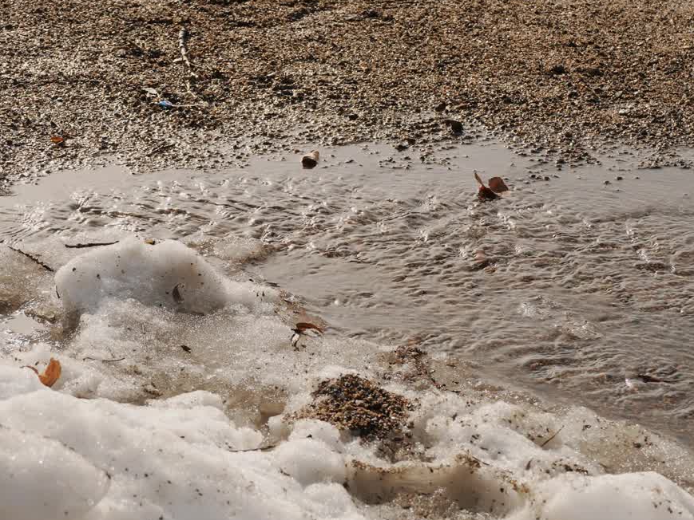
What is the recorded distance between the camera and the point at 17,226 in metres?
3.02

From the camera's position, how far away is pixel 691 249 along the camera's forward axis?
3.05m

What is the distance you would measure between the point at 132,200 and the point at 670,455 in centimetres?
200

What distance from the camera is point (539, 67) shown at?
14.4 feet

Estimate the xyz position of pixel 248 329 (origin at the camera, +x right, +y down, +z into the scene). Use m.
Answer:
(-0.28, 0.20, 2.56)

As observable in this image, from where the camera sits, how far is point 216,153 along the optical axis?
3.58 m

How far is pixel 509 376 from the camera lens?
243 centimetres

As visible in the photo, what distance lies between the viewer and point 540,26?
4.92 m

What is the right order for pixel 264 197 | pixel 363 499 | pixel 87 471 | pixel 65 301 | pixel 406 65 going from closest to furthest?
pixel 87 471 → pixel 363 499 → pixel 65 301 → pixel 264 197 → pixel 406 65

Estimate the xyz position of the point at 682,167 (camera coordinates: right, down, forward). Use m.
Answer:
(1.33, -0.37, 3.59)

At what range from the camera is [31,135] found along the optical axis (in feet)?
12.0

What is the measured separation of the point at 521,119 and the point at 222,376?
212cm

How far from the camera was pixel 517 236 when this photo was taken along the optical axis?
10.1ft

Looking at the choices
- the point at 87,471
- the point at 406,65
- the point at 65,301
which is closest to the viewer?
the point at 87,471

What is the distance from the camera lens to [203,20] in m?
4.87

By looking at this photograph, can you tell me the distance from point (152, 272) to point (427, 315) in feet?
2.74

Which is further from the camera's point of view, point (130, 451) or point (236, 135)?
point (236, 135)

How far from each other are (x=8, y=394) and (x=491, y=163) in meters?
2.18

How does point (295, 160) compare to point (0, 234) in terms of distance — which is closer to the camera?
point (0, 234)

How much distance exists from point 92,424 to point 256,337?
0.82m

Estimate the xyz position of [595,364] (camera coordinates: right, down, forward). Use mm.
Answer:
(681, 288, 2476)

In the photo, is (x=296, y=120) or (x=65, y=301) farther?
(x=296, y=120)

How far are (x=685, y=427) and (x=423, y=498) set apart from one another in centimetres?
74
